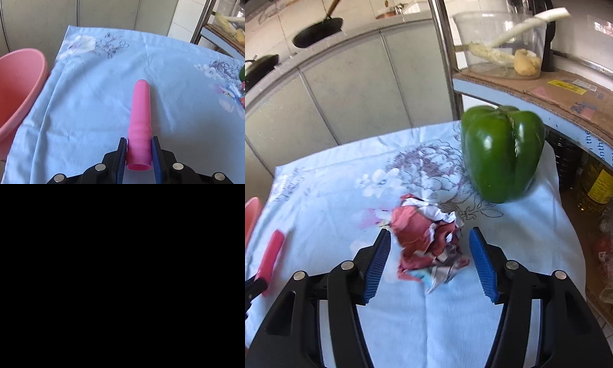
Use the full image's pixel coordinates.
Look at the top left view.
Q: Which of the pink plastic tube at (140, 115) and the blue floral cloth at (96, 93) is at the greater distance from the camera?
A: the blue floral cloth
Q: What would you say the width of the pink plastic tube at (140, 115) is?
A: 2.1 cm
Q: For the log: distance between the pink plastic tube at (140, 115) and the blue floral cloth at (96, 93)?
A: 7.4 cm
